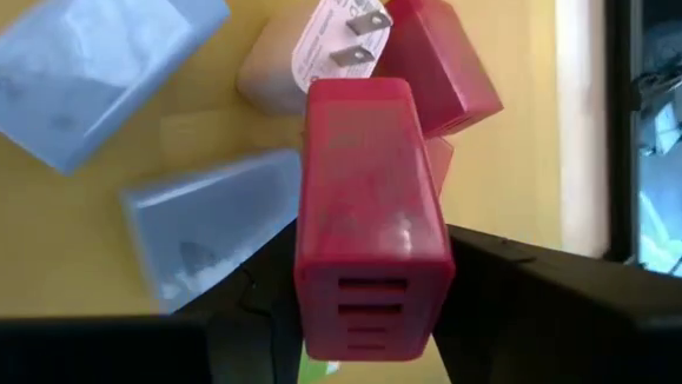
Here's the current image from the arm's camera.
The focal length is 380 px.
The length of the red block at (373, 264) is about 6.5 centimetres.
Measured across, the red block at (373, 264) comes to 2.6 centimetres.
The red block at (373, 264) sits 6.3 centimetres from the camera.
